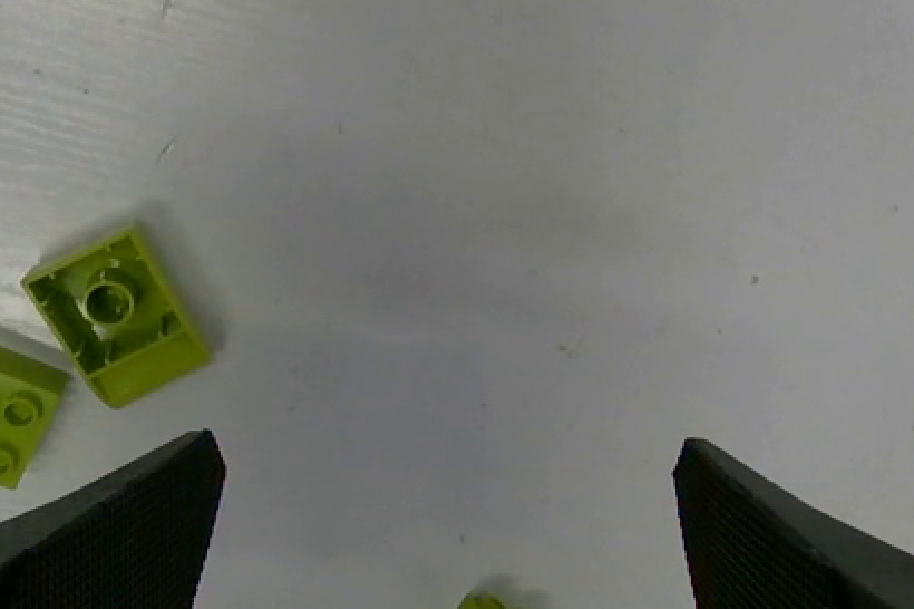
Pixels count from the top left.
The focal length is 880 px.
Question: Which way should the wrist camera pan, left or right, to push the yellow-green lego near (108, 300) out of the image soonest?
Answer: right

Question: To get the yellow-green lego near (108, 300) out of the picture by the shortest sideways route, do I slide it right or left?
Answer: left

